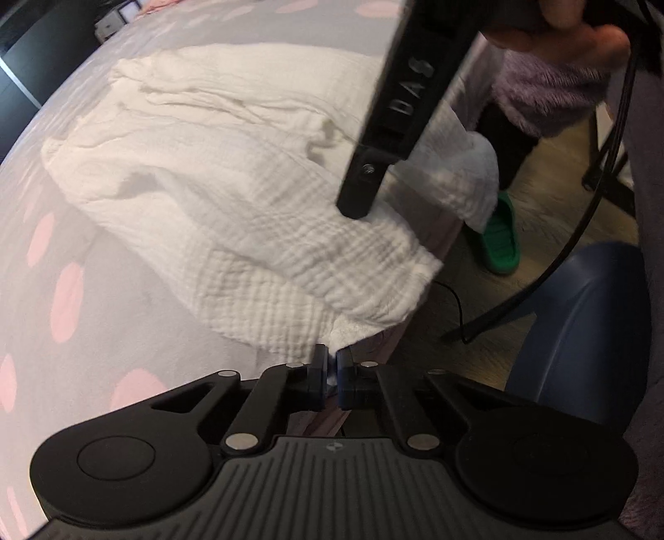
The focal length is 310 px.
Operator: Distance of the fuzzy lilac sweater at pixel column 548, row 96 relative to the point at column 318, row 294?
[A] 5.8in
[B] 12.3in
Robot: B
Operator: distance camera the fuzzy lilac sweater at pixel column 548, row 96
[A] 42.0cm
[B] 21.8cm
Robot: B
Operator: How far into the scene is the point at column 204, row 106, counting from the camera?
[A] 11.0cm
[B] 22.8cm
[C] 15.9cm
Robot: B
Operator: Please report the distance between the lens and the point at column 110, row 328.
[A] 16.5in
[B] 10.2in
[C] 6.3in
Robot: C
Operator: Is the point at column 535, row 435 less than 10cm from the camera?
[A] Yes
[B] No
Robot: A
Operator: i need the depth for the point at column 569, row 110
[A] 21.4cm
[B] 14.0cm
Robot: A
